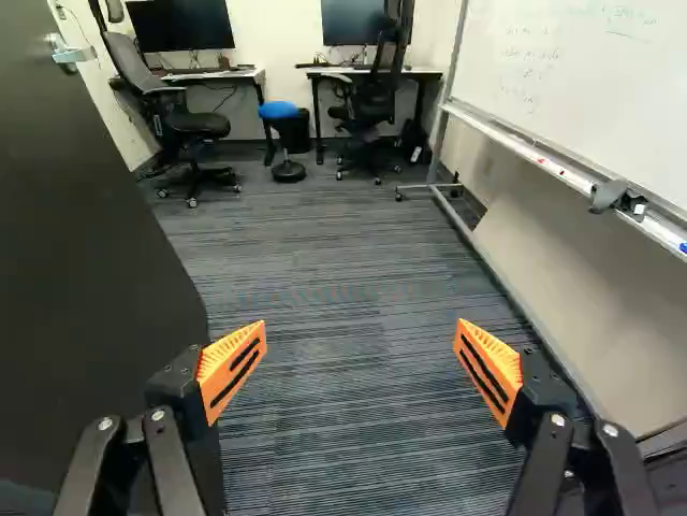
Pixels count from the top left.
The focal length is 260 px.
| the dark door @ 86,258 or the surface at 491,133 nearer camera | dark door @ 86,258 |
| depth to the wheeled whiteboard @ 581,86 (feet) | 2.6 |
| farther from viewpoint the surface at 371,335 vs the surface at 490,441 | surface at 371,335 |
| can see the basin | False. |
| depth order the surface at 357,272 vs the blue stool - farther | blue stool |
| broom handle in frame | False. |
